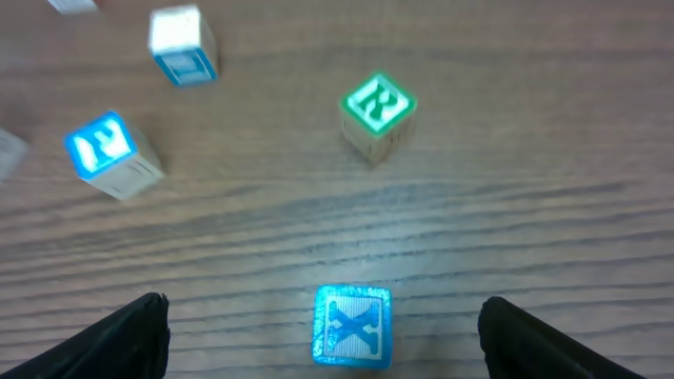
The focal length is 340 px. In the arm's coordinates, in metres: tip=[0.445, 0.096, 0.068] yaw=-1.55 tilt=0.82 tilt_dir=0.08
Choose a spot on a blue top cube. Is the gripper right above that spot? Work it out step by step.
Blue top cube: pixel (352, 343)
Spot straight below the gripper: (340, 317)
Error right in the picture: about 0.005 m
Error up in the picture: about -0.010 m
Picture right, in the arm's axes = (cos(yaw), sin(yaw)) = (cos(-1.55), sin(-1.55)) = (0.021, -1.000)
Picture up, in the arm's axes = (-sin(yaw), cos(yaw)) = (1.000, 0.021)
Move = error right * picture right + error up * picture up = 0.005 * (0.021, -1.000) + (-0.010) * (1.000, 0.021) = (-0.010, -0.005) m
Goal = tip + move = (0.445, 0.096) + (-0.010, -0.005) = (0.435, 0.091) m
Distance to move = sqrt((-0.010)^2 + (-0.005)^2) = 0.011 m
Lined up (within 0.02 m)? 0.011 < 0.02, so yes
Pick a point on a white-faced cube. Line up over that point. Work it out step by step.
White-faced cube: pixel (116, 161)
Spot straight below the gripper: (340, 317)
Error right in the picture: about -0.112 m
Error up in the picture: about 0.071 m
Picture right, in the arm's axes = (cos(yaw), sin(yaw)) = (cos(-1.55), sin(-1.55)) = (0.021, -1.000)
Picture up, in the arm's axes = (-sin(yaw), cos(yaw)) = (1.000, 0.021)
Move = error right * picture right + error up * picture up = -0.112 * (0.021, -1.000) + 0.071 * (1.000, 0.021) = (0.069, 0.113) m
Goal = tip + move = (0.445, 0.096) + (0.069, 0.113) = (0.514, 0.209) m
Distance to move = sqrt(0.069^2 + 0.113^2) = 0.132 m
Lined up already (within 0.02 m)? 0.132 >= 0.02, so no
